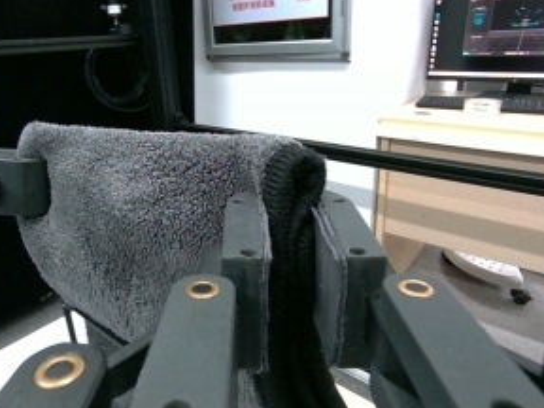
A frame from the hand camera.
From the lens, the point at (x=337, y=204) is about 3.9 inches away.
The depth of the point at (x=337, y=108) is 55.7 inches.
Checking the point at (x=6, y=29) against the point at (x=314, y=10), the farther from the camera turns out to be the point at (x=314, y=10).
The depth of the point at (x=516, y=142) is 44.5 inches.
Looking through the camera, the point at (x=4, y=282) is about 53.6 inches away.
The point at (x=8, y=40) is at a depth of 44.5 inches.
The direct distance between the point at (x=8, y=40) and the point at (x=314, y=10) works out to 36.7 inches.
